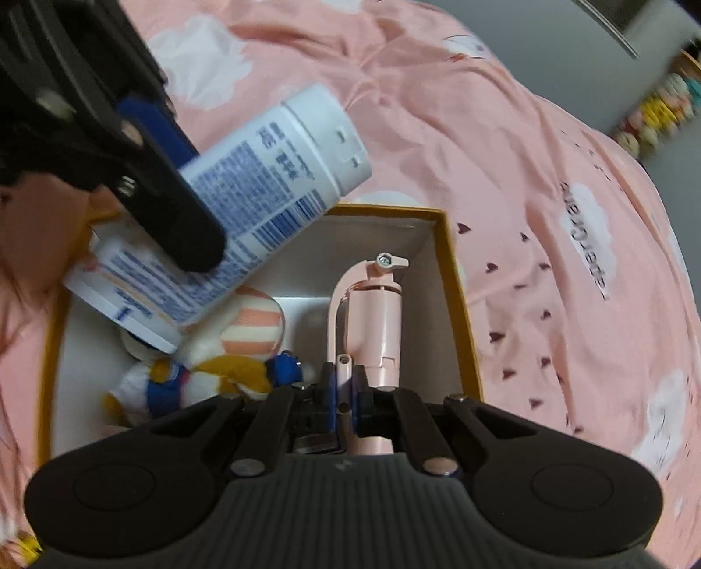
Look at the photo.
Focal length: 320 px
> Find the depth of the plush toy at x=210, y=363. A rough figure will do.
17 cm
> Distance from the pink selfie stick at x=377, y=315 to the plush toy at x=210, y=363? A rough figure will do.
10 cm
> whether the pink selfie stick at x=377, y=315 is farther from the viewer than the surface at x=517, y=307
no
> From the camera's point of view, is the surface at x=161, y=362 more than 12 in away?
no
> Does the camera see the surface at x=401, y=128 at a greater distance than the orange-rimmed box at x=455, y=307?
yes
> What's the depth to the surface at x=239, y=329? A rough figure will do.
19 cm
